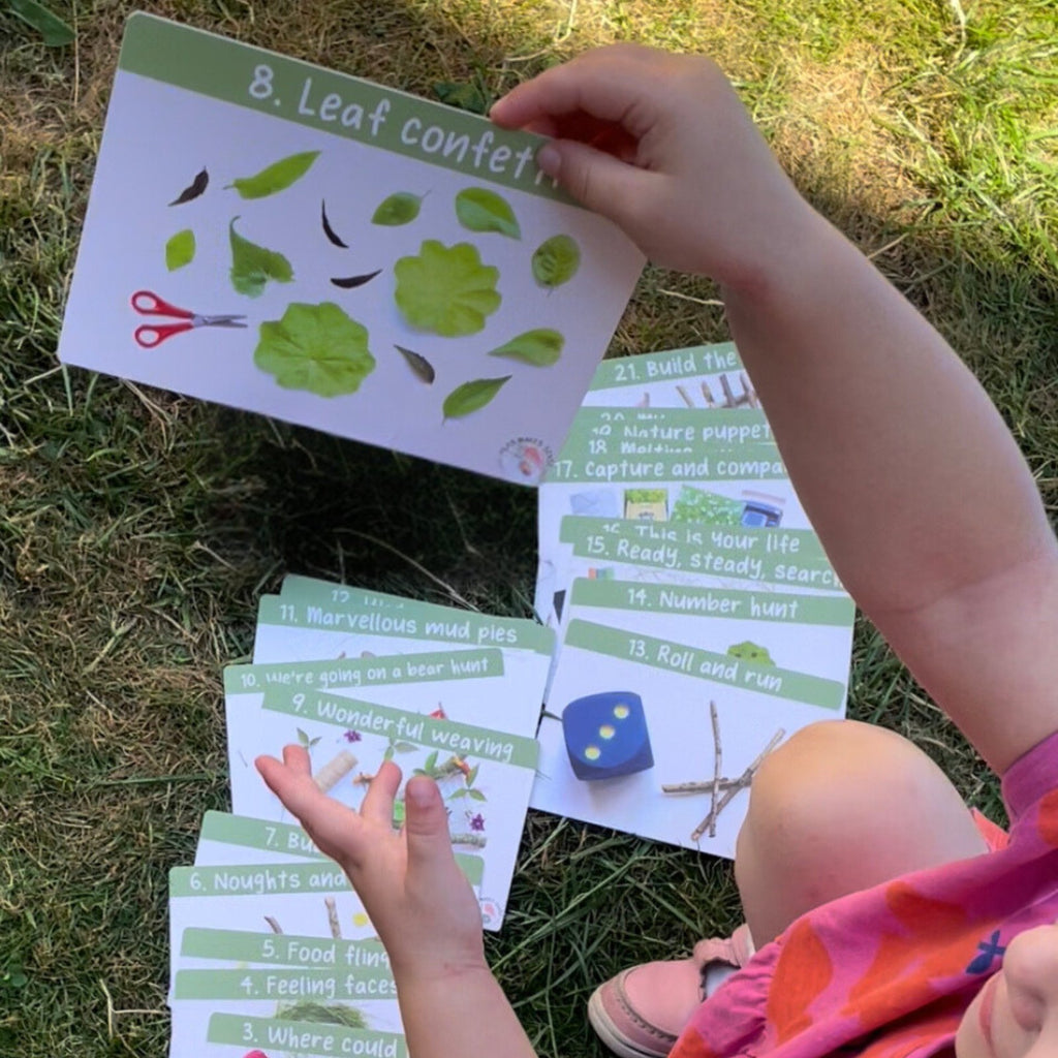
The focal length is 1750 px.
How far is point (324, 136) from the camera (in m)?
0.505
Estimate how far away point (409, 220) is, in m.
0.518
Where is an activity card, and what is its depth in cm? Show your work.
Pixel: (339, 255)
Opposite edges: (97, 166), (601, 356)
Span in the image = sqrt((601 - 97)**2 + (356 - 166)**2) = 539 px
Physical span ~ 16.3 cm
Distance = focal length * physical span / span in the image = 1750 * 16.3 / 539 = 52.9 cm
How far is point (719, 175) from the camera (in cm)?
46.4
